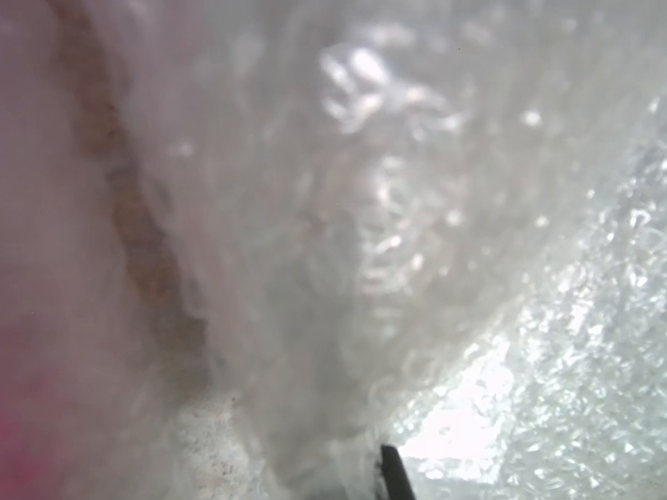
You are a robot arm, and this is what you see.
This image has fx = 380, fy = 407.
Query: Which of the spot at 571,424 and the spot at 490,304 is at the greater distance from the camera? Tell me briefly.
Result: The spot at 571,424 is the more distant one.
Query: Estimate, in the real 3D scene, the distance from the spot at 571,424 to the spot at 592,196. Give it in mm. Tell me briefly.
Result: That's roughly 80 mm.
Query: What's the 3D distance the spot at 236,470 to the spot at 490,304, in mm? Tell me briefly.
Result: Straight line: 88 mm.
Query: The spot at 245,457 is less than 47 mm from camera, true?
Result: no
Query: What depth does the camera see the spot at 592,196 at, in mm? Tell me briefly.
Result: Looks like 87 mm.
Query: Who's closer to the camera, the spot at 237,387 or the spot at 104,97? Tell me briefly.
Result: Should be the spot at 104,97.
